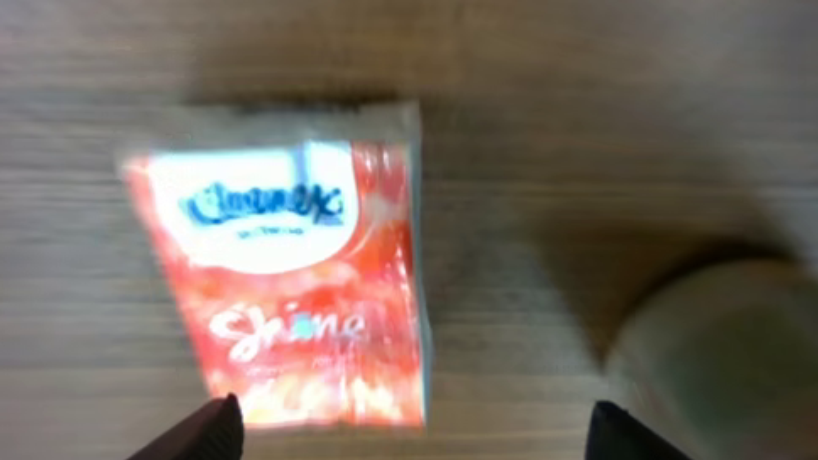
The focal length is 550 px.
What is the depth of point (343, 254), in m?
0.11
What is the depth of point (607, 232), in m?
0.14
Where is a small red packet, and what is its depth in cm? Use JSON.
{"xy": [278, 219], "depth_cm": 10.3}
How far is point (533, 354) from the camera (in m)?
0.17
